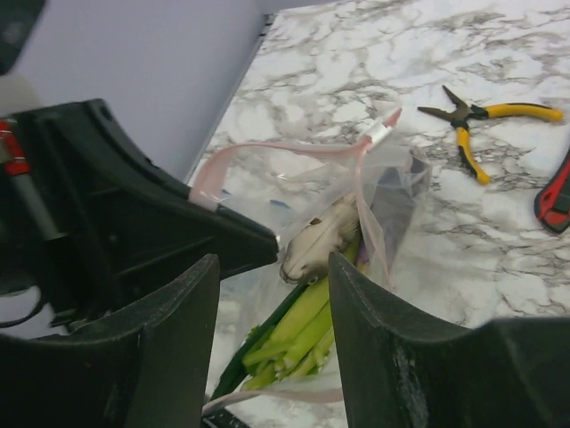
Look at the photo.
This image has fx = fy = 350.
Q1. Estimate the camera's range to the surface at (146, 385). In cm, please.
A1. Approximately 6.9 centimeters

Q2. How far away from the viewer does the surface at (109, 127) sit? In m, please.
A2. Approximately 0.169 meters

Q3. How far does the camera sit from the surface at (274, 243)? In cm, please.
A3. Approximately 18.9 centimeters

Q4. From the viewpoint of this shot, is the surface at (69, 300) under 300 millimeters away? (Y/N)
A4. Y

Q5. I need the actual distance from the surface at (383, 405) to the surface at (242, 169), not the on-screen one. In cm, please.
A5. Approximately 55.3 centimeters

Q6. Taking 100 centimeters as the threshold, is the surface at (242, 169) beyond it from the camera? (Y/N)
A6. N

